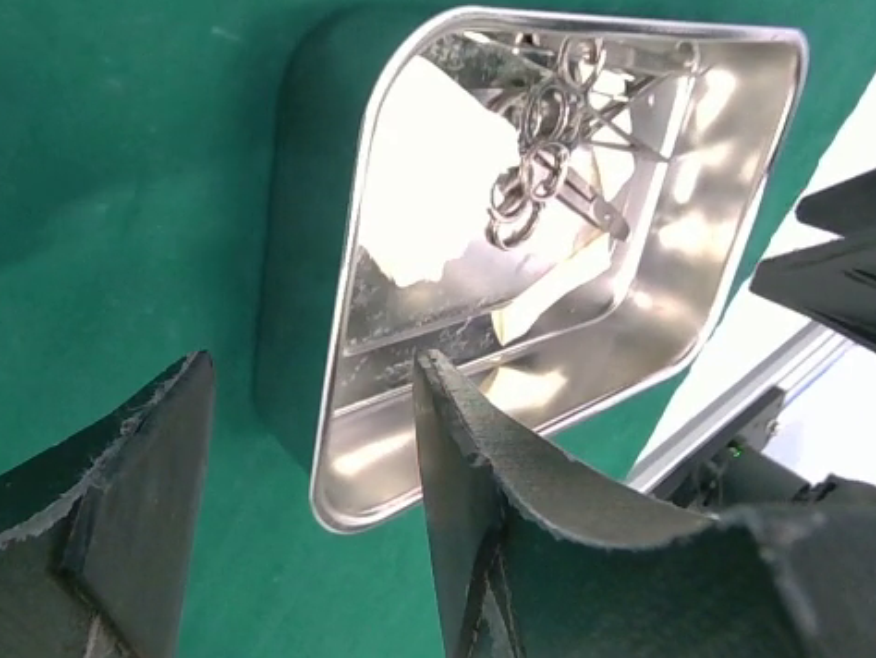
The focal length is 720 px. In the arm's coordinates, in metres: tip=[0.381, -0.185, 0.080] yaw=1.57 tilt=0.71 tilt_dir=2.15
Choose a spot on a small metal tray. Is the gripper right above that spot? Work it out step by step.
Small metal tray: at (339, 329)
Where the gripper would land: (178, 237)
Offset right in the picture ≈ 0.024 m
Offset up in the picture ≈ -0.016 m
Picture right, in the arm's axes = (cos(yaw), sin(yaw)) = (cos(1.57), sin(1.57)) = (0.001, 1.000)
Picture up, in the arm's axes = (-sin(yaw), cos(yaw)) = (-1.000, 0.001)
Move = offset right × picture right + offset up × picture up = 0.024 × (0.001, 1.000) + (-0.016) × (-1.000, 0.001) = (0.016, 0.024) m
New position = tip + move = (0.381, -0.185) + (0.016, 0.024) = (0.397, -0.161) m
Length of the move = √(0.016² + 0.024²) = 0.029 m
Lined up (within 0.02 m)? 0.029 ≥ 0.02, so no
